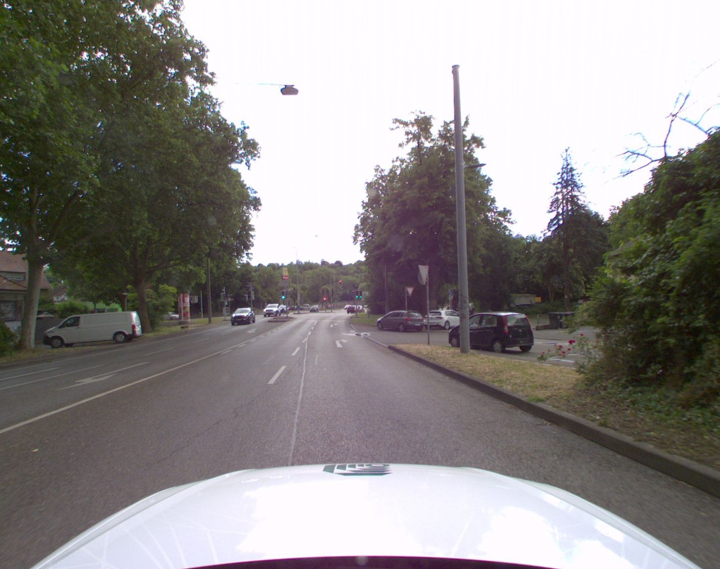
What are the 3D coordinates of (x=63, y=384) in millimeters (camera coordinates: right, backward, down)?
(-6938, -9217, 2314)

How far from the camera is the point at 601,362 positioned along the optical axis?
687 cm

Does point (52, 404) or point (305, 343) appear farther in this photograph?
point (305, 343)

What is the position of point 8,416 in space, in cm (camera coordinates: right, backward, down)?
(-559, -621, 207)

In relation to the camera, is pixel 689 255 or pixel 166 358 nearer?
pixel 689 255

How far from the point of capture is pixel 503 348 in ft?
47.1

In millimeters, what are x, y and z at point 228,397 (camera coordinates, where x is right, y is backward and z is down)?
(-2443, -7364, 2068)

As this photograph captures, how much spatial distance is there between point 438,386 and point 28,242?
2061 centimetres

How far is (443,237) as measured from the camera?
35.0 metres

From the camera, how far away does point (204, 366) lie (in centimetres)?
1160

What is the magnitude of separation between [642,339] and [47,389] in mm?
11412

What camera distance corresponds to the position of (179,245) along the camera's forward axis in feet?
115

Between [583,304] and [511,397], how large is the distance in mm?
1903

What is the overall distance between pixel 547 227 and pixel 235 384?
40446 mm

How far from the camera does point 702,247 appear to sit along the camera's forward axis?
4338mm

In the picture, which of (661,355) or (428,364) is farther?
(428,364)

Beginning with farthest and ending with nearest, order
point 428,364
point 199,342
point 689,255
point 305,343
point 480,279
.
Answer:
1. point 480,279
2. point 199,342
3. point 305,343
4. point 428,364
5. point 689,255

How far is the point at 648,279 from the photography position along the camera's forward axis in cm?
532

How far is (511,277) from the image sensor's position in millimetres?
47862

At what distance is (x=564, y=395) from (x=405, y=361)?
262 inches

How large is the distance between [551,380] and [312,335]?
1916cm

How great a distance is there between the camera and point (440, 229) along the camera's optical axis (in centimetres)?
3306

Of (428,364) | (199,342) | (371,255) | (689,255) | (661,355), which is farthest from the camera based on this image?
(371,255)
